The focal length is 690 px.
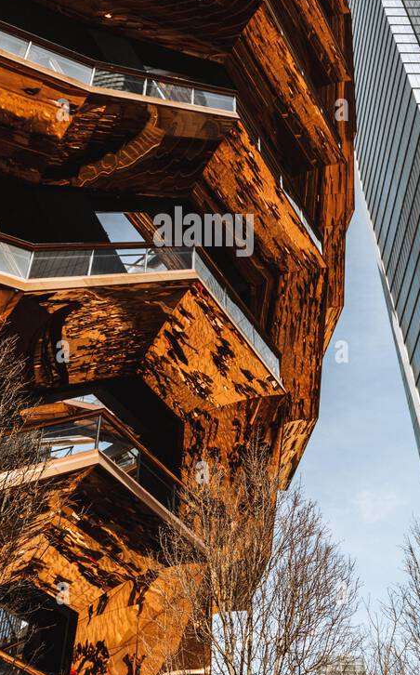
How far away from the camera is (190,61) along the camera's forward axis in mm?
20943

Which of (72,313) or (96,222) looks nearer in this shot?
(72,313)

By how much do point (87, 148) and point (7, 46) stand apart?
3192 millimetres

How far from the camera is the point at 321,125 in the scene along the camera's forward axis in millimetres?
21321

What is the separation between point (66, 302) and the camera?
13.7 metres

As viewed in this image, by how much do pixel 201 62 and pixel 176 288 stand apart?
1004cm

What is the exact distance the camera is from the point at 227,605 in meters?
11.5

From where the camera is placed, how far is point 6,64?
563 inches

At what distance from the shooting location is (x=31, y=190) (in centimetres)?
1780

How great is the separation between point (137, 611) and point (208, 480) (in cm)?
334

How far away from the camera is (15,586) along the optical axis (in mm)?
10669

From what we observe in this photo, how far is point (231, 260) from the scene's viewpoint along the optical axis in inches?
809

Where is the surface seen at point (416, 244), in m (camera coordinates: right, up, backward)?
(20.26, 9.26, -67.19)

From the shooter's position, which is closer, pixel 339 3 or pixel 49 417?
pixel 49 417

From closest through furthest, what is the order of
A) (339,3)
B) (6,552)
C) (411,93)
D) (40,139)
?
(6,552) → (40,139) → (339,3) → (411,93)

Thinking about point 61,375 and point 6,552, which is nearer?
point 6,552

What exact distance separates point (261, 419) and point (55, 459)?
7101mm

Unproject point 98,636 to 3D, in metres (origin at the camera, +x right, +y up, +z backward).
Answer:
(-2.46, -6.51, -15.79)

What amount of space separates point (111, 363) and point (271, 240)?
21.3ft

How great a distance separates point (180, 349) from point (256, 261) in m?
5.39

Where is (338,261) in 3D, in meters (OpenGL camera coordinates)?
(4.92, 2.94, -26.25)

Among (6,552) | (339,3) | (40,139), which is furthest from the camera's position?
(339,3)

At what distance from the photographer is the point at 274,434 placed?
19.2 m
